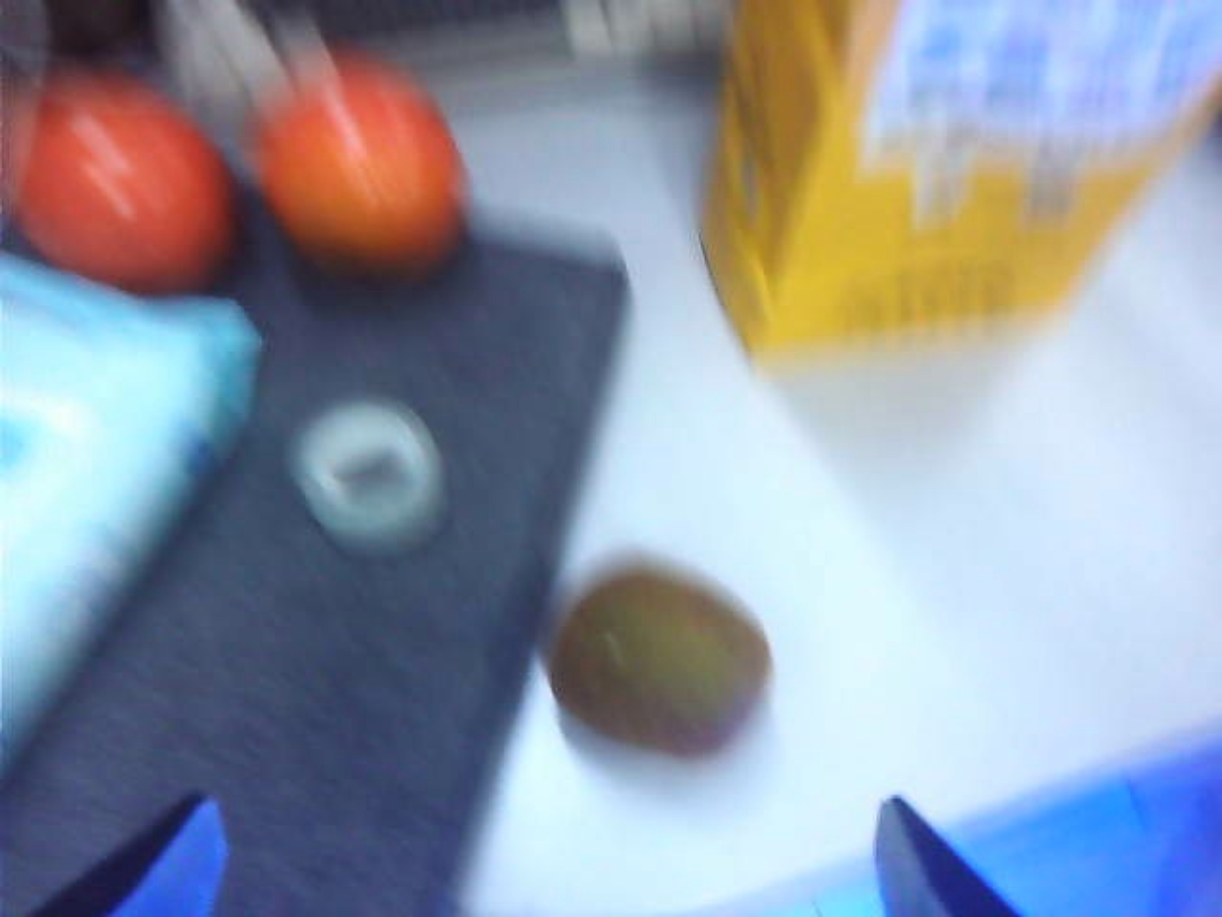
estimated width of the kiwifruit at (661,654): 6.5 centimetres
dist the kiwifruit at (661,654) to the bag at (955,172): 19.3 centimetres
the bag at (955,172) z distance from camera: 30.1 centimetres
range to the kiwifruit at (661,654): 25.5 centimetres
